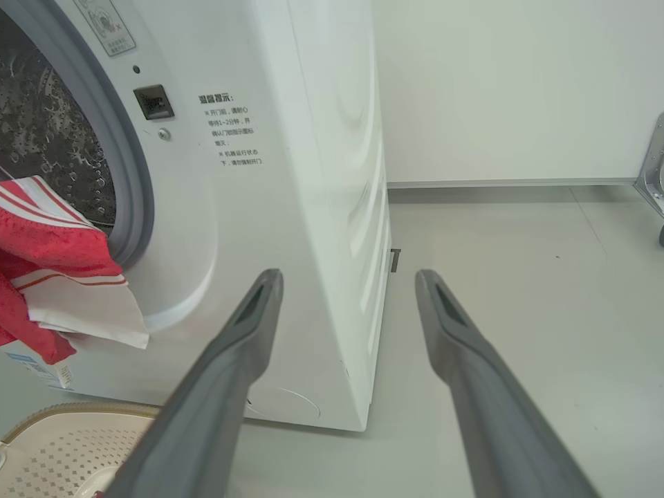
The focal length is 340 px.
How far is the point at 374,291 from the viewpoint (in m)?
0.59

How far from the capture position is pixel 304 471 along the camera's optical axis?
18.80 inches

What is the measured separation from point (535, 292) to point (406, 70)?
1.836ft

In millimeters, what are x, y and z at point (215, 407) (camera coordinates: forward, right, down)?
(65, -24, 32)

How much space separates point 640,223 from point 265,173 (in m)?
0.96

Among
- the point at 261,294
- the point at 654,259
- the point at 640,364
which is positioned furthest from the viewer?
the point at 654,259

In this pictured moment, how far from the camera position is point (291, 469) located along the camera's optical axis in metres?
0.48

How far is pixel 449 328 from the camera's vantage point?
0.293 ft

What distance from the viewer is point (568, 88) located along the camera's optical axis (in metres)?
0.74

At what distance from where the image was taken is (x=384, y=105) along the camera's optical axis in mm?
837

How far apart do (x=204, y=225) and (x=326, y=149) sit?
12.6 cm

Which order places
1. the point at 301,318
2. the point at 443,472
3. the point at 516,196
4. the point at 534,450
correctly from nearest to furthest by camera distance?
1. the point at 534,450
2. the point at 301,318
3. the point at 443,472
4. the point at 516,196

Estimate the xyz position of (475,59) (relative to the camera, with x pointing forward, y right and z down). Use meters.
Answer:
(0.745, 0.305, -0.405)

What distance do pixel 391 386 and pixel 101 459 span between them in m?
0.47

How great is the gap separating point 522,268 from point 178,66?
757 mm

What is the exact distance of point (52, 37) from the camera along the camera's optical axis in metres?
0.23

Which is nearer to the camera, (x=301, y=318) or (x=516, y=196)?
(x=301, y=318)

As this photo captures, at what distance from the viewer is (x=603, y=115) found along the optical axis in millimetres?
754

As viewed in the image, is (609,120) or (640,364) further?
(609,120)

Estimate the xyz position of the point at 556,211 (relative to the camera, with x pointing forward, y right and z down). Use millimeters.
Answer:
(882, 582, -98)

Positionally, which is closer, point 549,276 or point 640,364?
point 640,364

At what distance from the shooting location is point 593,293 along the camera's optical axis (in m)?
0.66

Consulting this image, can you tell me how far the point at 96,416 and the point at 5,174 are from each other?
1.122 feet
